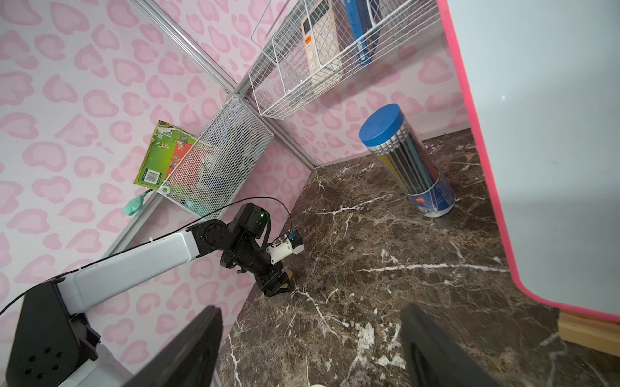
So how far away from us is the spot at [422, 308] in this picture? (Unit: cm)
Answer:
Roughly 33.5cm from the viewpoint.
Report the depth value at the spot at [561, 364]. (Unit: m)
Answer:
The camera is 0.217m from the spot at [561, 364].
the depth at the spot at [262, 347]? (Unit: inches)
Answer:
21.3in.
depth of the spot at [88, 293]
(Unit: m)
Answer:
Around 0.303m.
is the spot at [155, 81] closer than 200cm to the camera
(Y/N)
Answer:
Y
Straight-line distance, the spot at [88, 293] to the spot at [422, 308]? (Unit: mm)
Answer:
That's roughly 487mm.
